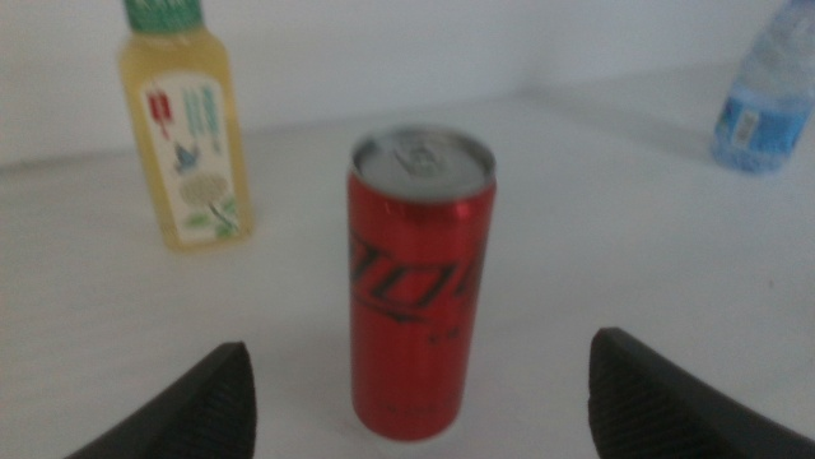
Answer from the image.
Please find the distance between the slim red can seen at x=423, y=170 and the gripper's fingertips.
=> 10.7 cm.
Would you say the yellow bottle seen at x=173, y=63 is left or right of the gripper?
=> Left.
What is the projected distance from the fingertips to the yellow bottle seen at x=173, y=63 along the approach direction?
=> 22.8 cm.
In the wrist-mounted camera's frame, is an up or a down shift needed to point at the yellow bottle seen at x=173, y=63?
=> Up.
